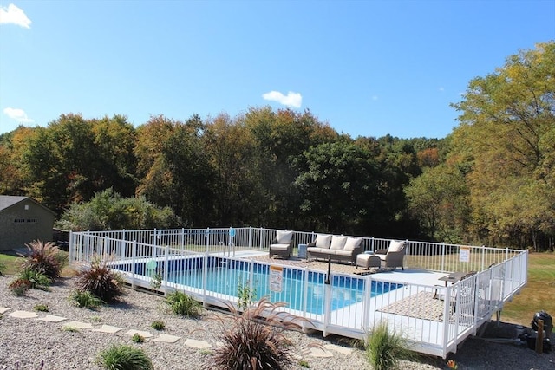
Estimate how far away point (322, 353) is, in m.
5.336
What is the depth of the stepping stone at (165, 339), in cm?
539.8
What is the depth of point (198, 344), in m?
5.250
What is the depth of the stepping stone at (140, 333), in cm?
553.5
